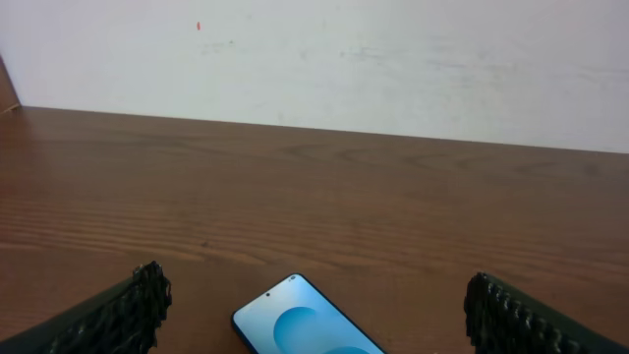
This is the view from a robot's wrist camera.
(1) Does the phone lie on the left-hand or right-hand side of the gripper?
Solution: left
